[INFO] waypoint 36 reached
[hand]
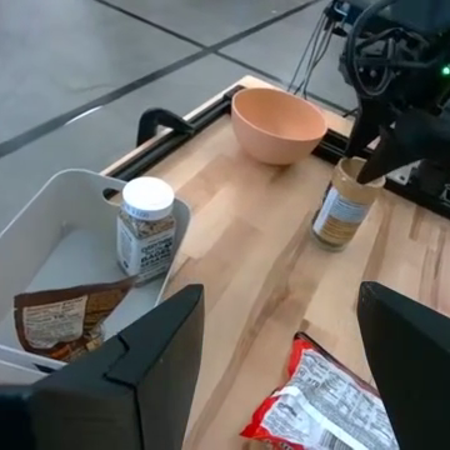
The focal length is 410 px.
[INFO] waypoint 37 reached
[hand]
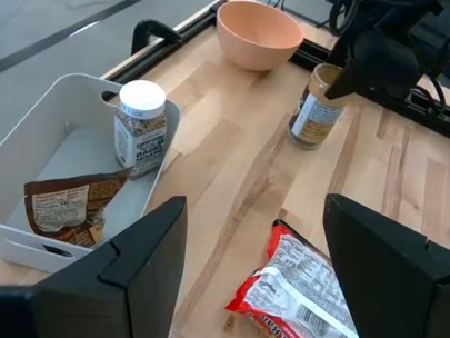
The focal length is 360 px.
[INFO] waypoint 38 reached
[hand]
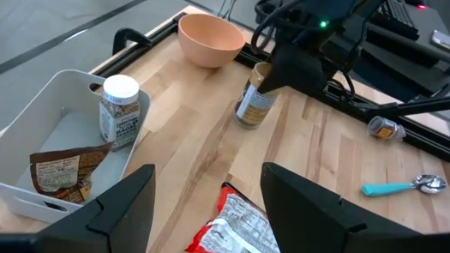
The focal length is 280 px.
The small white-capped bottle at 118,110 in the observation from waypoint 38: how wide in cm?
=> 5.3 centimetres
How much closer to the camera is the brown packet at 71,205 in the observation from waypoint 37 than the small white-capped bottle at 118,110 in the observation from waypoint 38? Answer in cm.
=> 7.2 centimetres
